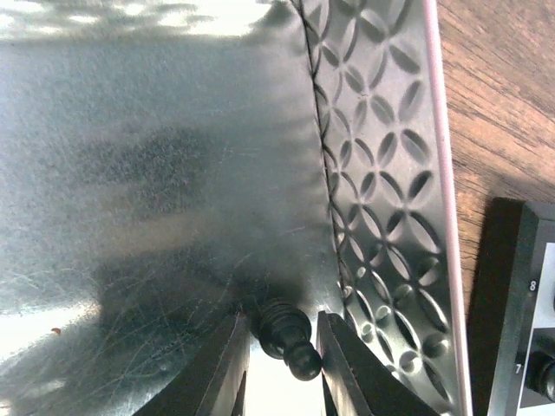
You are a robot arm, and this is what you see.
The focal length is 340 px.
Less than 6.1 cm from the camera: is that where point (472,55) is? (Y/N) N
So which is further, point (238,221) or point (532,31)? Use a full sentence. Between point (238,221) and point (532,31), the more distant from the lens is point (532,31).
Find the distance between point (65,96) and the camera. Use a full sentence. From the lens, point (65,96) is about 7.8 cm away.
